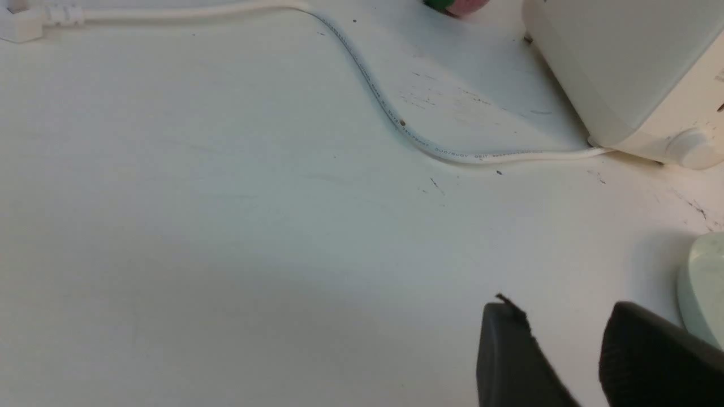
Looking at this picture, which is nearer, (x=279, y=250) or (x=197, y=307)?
(x=197, y=307)

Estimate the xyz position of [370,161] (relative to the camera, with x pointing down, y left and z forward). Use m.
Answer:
(-0.029, -0.003, 0.310)

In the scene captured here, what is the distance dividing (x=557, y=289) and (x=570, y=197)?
9.8 cm

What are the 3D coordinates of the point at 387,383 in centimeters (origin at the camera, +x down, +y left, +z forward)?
(7.4, -1.0, 21.8)

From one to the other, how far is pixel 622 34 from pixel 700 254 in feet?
0.572

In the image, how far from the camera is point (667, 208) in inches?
16.43

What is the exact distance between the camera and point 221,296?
21.5cm

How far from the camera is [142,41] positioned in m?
0.303

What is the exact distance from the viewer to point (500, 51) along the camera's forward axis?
496mm

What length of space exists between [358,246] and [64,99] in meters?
0.162

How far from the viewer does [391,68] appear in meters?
0.393

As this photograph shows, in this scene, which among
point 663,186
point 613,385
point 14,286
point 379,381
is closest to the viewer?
point 613,385

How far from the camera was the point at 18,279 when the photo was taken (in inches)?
7.42

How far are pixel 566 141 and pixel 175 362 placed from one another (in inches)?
13.71

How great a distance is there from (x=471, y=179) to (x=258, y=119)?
14.2cm

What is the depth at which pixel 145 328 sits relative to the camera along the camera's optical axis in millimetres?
195

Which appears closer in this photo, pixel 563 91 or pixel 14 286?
pixel 14 286

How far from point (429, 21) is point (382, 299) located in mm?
324

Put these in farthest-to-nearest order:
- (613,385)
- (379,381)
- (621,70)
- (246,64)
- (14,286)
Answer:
(621,70), (246,64), (379,381), (14,286), (613,385)

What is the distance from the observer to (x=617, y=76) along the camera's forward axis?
39.5 centimetres

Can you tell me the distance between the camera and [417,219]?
0.958 ft

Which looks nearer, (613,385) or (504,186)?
(613,385)

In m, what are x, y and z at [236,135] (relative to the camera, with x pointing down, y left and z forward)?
(-0.041, 0.071, 0.281)
